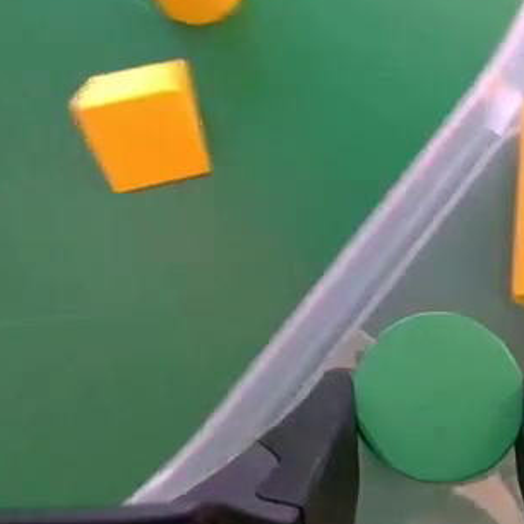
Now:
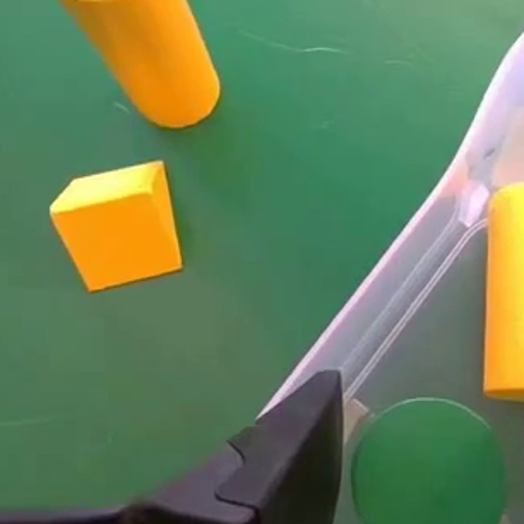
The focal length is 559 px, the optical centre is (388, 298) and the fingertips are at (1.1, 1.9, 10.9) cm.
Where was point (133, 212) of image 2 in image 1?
[159, 112]
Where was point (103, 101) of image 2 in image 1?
out of view
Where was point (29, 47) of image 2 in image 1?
out of view
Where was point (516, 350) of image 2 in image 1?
out of view
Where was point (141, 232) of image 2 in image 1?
[167, 132]
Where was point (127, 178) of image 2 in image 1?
[152, 76]
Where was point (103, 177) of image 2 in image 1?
[124, 74]
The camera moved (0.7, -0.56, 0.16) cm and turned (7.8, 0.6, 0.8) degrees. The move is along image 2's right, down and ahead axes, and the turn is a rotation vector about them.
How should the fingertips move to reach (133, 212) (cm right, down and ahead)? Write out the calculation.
In image 1: (159, 112)
Lens distortion: small
Without the rotation = (159, 112) rotated by (-7.8, -0.6, -0.8) degrees = (158, 196)
Shift in x = 158 - 133 = 25 px
Pixels from centre = 158 - 388 = -230 px
Depth = (focal length * move right - pixels from centre * move ahead) / shift = (559 * 0.7 - (-230) * 0.16) / 25 = (391.3 - (-36.8)) / 25 = 428.1 / 25 = 17.1 cm
Right of the camera = (x - centre x) * depth / focal length = (133 - 388) * 17.1 / 559 = -7.8 cm
Down from the camera = (y - centre y) * depth / focal length = (212 - 298) * 17.1 / 559 = -2.6 cm
Offset = (right, down, depth) - fingertips = (-7.8, -2.6, 17.1) - (1.1, 1.9, 10.9) = (-8.9, -4.5, 6.2) cm
Between the fingers? no
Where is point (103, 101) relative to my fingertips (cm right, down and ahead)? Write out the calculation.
In image 1: out of view, so can't triangulate
Depth by eye ~ 19.9 cm
Right of the camera ~ -10.3 cm
Down from the camera ~ -7.1 cm
Offset = (right, down, depth) - fingertips = (-10.3, -7.1, 19.9) - (1.1, 1.9, 10.9) = (-11.4, -9.0, 9.0) cm
Between the fingers? no
